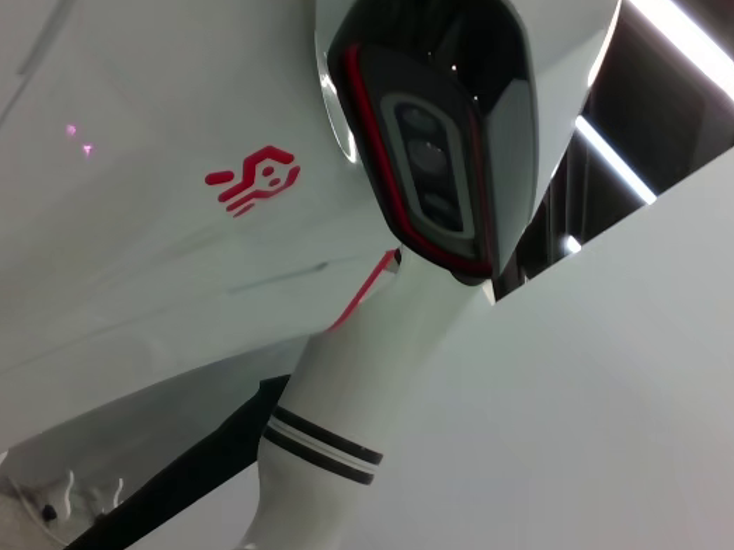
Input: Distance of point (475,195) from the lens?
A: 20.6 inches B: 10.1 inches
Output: B
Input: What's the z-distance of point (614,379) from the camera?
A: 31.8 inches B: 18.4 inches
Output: A
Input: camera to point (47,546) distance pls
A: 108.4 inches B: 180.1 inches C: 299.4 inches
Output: A
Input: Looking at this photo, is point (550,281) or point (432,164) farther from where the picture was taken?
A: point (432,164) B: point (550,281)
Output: B
